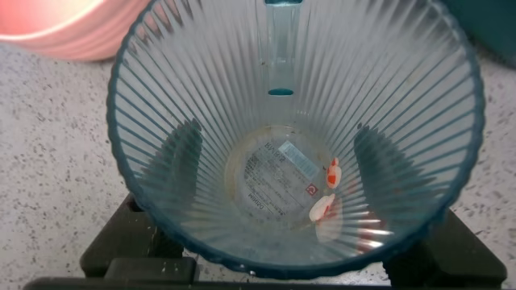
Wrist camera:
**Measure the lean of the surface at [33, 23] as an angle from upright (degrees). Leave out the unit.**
7

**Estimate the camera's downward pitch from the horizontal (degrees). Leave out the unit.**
74

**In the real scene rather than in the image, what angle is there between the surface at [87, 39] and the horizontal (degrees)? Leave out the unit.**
77

